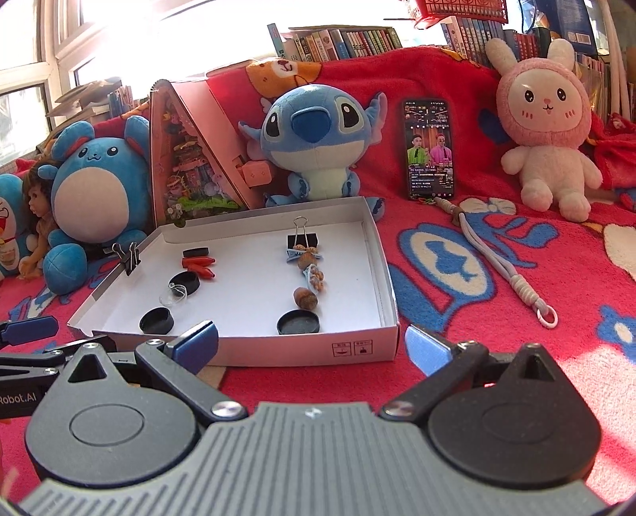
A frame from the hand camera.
[request] The phone at <429, 149> vs the spot at <220, 274>: is the first one nearer the camera? Yes or no?
[reply] No.
[request] does the camera sit more than 20 inches from the spot at <171, 316>
Yes or no?
[reply] No.
[request] Looking at this photo, what's the depth of the spot at <434, 260>?
[reply] About 10.9 inches.
[request] Let me know the depth of the spot at <405, 477>.
[reply] About 1.4 inches.
